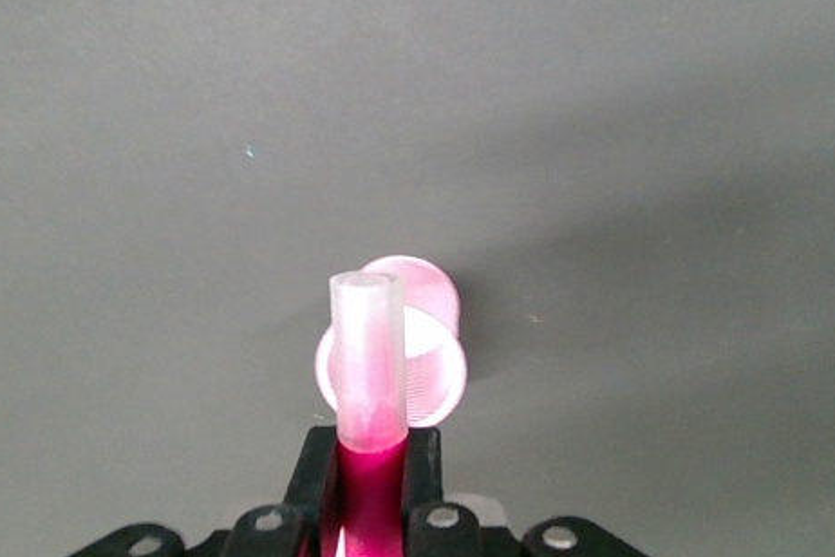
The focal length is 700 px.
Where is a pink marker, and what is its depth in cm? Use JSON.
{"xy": [367, 351], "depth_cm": 14.1}
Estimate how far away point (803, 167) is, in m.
0.472
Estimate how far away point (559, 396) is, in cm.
53.7
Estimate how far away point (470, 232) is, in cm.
50.2
